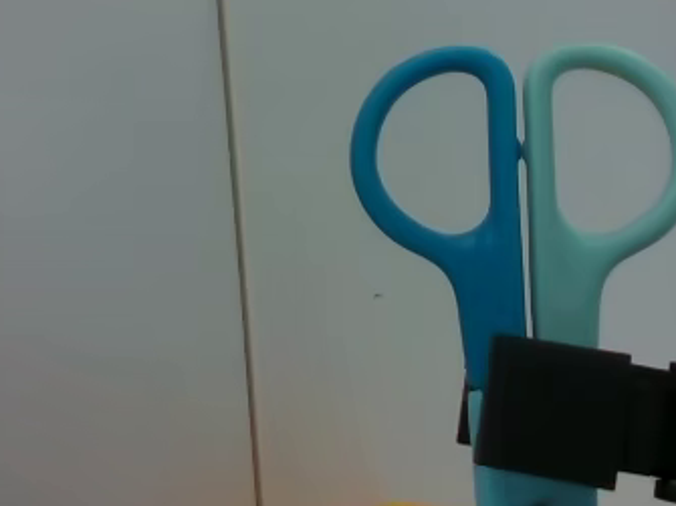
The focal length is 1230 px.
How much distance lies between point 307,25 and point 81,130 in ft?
0.414

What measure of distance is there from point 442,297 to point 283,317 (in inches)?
4.03

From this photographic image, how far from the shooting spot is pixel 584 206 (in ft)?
2.162

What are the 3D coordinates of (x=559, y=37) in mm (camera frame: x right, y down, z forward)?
(115, -113, 646)

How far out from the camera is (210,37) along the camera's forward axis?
47.4cm

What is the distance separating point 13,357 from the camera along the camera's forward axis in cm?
40.7

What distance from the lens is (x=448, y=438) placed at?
0.570 metres

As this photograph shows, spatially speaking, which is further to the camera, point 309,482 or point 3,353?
point 309,482

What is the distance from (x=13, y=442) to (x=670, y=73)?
0.466 meters

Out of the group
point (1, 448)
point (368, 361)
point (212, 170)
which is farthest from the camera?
point (368, 361)

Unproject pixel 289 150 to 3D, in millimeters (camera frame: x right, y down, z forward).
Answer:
(-20, -42, 503)

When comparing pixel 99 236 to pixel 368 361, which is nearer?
pixel 99 236

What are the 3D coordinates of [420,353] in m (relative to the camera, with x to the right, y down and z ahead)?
(0.037, 0.045, 0.558)

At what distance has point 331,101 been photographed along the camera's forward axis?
522 millimetres

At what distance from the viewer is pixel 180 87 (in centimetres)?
46.2

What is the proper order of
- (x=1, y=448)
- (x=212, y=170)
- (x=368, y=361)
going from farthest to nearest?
(x=368, y=361), (x=212, y=170), (x=1, y=448)

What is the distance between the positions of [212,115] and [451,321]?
0.546ft

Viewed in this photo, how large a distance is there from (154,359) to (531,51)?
0.281 meters

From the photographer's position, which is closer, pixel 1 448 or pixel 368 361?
pixel 1 448

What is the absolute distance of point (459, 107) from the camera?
1.915 feet

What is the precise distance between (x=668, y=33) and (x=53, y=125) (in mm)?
428

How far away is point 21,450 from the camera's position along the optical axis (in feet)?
1.338

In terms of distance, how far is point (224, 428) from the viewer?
473 mm
